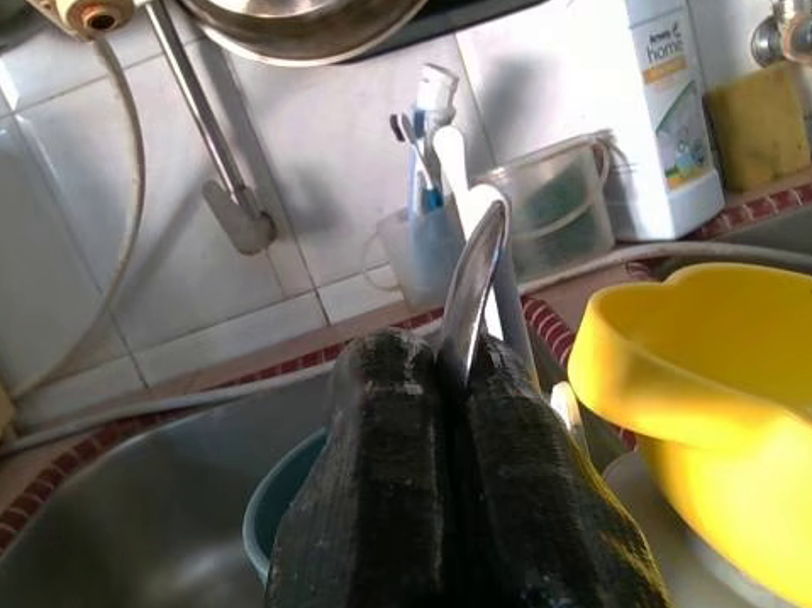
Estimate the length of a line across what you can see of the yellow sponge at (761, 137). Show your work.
True size ≈ 9.1 cm
Edges: (749, 75), (770, 182)
Size in pixels = sqrt((770 - 749)^2 + (182 - 75)^2) = 109 px
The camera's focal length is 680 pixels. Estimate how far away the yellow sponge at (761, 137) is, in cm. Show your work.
Distance = focal length * true size / size in pixels = 680 * 9.1 / 109 = 56.8 cm
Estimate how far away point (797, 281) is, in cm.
20.4
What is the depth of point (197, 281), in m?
0.635
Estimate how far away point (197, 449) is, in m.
0.582
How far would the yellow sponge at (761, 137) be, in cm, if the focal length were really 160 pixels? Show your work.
Distance = focal length * true size / size in pixels = 160 * 9.1 / 109 = 13.4 cm
